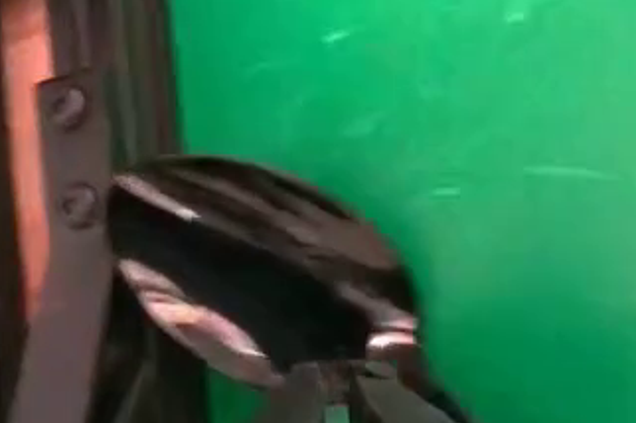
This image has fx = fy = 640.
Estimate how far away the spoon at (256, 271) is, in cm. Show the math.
True span ≈ 5.6 cm
Opposite edges: (121, 271), (405, 271)
Span in pixels = 405 − 121 = 284 px
Depth = focal length × true span ÷ span in pixels = 640 × 5.6 ÷ 284 = 12.6 cm
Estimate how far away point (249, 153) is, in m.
0.14
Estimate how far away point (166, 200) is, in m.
0.13
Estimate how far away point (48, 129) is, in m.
0.14
